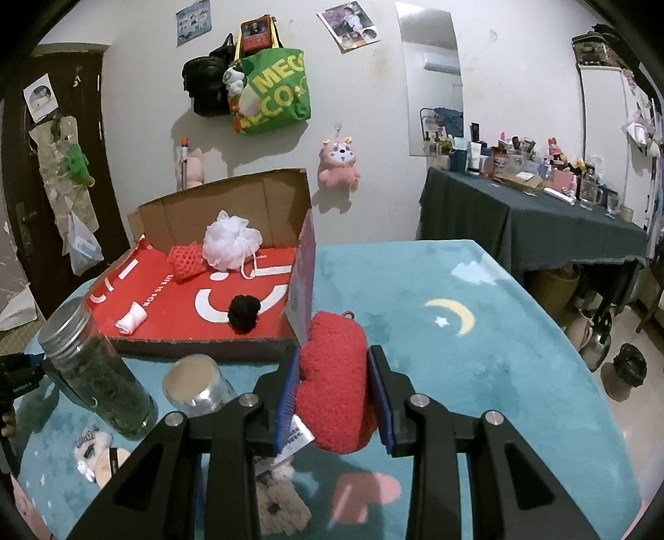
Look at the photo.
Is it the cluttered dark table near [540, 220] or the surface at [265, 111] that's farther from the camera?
The farther one is the surface at [265, 111].

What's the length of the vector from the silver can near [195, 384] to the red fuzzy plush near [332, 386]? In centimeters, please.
I get 8.5cm.

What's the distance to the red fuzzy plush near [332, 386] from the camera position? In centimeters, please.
Estimated at 9.6cm.

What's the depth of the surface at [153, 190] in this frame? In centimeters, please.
Roughly 111.9cm from the viewpoint.

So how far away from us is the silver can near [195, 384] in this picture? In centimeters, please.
It's roughly 12.4cm from the lens.

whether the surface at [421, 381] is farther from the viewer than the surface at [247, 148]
No

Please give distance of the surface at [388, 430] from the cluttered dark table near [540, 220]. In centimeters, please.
77.8cm or so.

